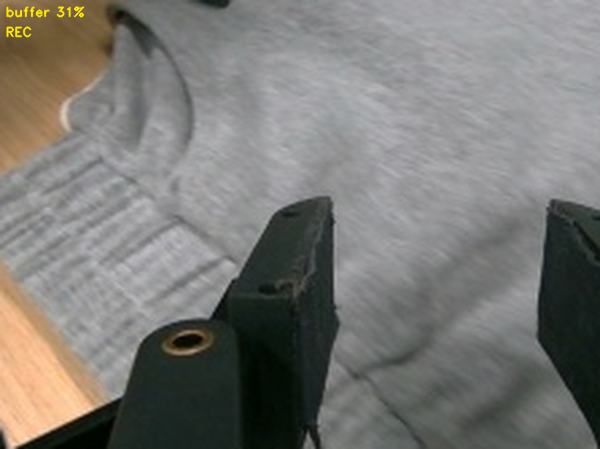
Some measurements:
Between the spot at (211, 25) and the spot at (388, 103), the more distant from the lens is the spot at (211, 25).
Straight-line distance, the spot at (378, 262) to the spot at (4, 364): 100 millimeters.
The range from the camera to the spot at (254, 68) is 214 millimeters.
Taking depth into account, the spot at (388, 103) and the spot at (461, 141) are 29 millimeters apart.
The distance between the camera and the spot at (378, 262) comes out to 159 millimeters.
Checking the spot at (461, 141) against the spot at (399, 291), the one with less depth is the spot at (399, 291).
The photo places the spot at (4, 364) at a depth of 164 millimeters.
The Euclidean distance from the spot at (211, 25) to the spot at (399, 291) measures 129 millimeters.
